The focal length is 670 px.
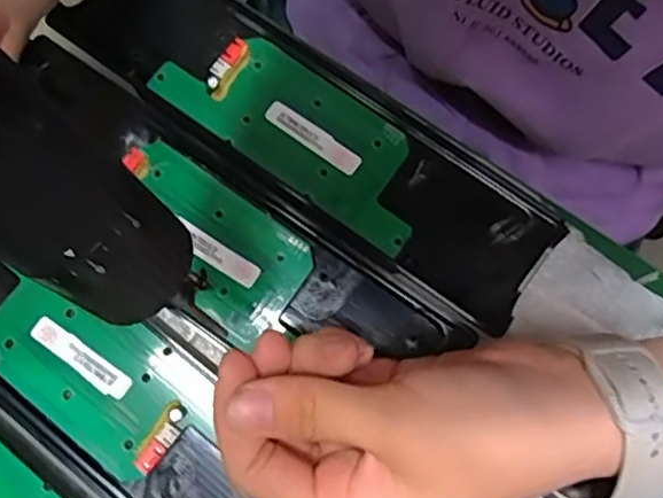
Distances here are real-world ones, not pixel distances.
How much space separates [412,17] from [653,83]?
110 mm

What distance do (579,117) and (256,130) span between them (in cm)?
14.7

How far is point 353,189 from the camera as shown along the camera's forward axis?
11.93 inches

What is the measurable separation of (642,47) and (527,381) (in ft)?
0.45

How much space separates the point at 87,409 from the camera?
28.5 cm

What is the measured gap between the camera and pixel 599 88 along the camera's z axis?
287mm

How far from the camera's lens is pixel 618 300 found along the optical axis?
0.31 meters

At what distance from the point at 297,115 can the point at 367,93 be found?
40mm

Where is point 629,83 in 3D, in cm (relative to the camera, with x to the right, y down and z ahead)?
(12.1, -6.8, 27.6)

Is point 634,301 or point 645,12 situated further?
point 634,301

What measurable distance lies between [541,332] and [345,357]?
0.12 meters

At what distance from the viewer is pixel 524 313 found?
307 millimetres

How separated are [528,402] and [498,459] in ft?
0.06

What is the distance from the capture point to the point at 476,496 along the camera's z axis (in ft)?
0.69

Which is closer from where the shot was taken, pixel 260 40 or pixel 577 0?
pixel 577 0

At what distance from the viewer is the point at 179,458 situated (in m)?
0.29

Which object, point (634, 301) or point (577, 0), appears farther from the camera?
point (634, 301)

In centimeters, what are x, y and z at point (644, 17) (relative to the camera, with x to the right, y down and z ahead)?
(11.5, -8.6, 25.1)

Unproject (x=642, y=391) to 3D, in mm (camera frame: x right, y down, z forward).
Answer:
(97, 44, 218)

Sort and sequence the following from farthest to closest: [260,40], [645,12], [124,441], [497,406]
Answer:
[260,40] → [124,441] → [645,12] → [497,406]

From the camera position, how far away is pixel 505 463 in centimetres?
20.6

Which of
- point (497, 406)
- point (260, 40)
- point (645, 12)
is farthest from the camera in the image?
point (260, 40)

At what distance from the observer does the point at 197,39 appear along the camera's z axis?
12.92 inches
